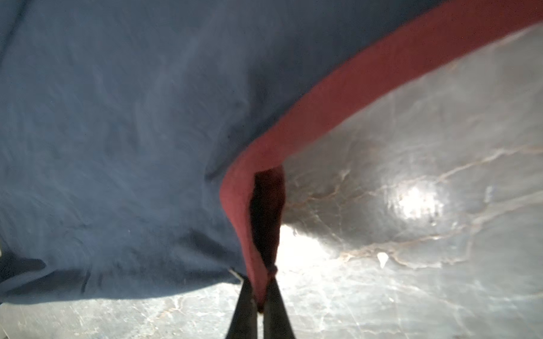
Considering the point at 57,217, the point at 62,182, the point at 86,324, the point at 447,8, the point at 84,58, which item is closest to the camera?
the point at 447,8

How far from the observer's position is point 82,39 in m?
0.117

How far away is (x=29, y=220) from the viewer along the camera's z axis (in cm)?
20.1

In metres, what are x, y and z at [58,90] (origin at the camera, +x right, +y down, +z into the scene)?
(-0.151, -0.053, 0.136)

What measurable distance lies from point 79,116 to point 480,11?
8.50 inches

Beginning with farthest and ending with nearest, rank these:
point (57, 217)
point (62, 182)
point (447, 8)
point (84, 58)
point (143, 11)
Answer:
point (57, 217)
point (62, 182)
point (84, 58)
point (143, 11)
point (447, 8)

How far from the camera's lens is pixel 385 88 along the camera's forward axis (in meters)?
0.085

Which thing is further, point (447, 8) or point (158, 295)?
point (158, 295)

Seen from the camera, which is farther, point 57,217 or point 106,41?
point 57,217

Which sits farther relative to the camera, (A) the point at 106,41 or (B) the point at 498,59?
(A) the point at 106,41

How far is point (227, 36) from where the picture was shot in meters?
0.089

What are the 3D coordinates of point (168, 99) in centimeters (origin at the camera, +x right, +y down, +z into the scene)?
(-5.6, -3.6, 10.7)

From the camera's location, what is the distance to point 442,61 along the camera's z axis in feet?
0.253

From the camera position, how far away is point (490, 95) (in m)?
0.076

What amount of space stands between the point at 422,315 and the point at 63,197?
273mm

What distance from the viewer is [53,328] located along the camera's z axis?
309mm

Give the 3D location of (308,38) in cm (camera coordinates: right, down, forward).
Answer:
(1.5, -5.1, 8.4)

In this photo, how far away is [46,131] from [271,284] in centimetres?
20.4

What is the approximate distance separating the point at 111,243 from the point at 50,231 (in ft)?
0.283

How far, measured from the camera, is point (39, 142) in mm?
158

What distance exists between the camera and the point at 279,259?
0.126m

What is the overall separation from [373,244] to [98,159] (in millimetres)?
183

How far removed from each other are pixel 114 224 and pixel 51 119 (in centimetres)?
8.8
